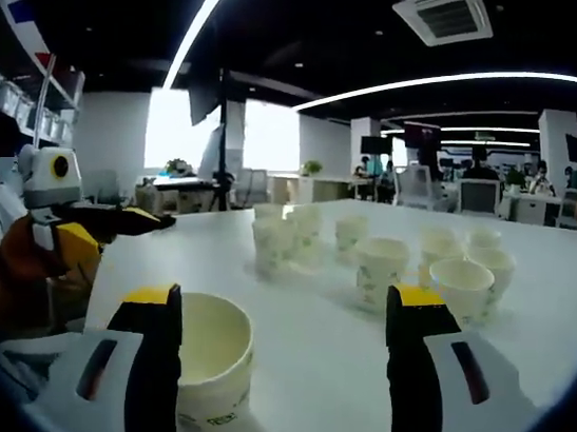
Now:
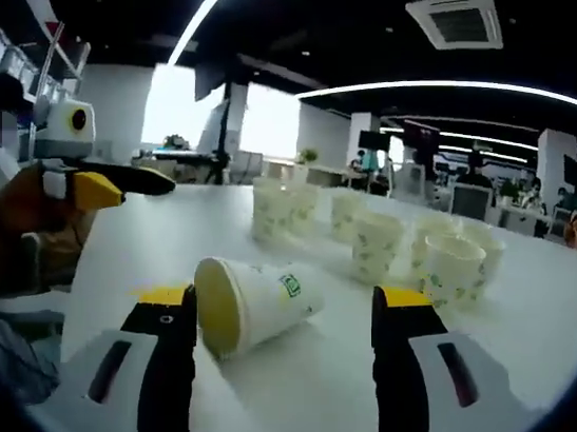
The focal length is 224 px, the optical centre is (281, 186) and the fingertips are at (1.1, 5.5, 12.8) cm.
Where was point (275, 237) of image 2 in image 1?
[280, 268]
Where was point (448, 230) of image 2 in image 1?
[455, 249]
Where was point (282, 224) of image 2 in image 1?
[285, 257]
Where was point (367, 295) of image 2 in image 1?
[374, 324]
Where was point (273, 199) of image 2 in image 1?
[275, 231]
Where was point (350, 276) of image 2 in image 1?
[356, 306]
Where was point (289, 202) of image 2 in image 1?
[291, 232]
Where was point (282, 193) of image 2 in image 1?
[283, 223]
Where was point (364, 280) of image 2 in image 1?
[370, 310]
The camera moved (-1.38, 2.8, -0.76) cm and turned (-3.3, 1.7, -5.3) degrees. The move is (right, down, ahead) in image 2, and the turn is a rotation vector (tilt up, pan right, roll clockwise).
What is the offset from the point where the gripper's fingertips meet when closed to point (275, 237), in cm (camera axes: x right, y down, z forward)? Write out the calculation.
In image 1: (280, 268)
Lens distortion: too large to triangulate
Estimated depth ≈ 34.6 cm
Right of the camera ≈ -0.9 cm
Down from the camera ≈ 8.1 cm
Offset = (right, down, depth) - fingertips = (-0.9, 8.1, 34.6) - (1.1, 5.5, 12.8) = (-2.0, 2.6, 21.8) cm
Would closing now pinch that exact spot? no
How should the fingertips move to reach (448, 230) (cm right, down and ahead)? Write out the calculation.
In image 1: (455, 249)
Lens distortion: too large to triangulate
Estimated depth ≈ 23.3 cm
Right of the camera ≈ 22.4 cm
Down from the camera ≈ 5.9 cm
Offset = (right, down, depth) - fingertips = (22.4, 5.9, 23.3) - (1.1, 5.5, 12.8) = (21.3, 0.4, 10.5) cm
Would closing now pinch that exact spot? no
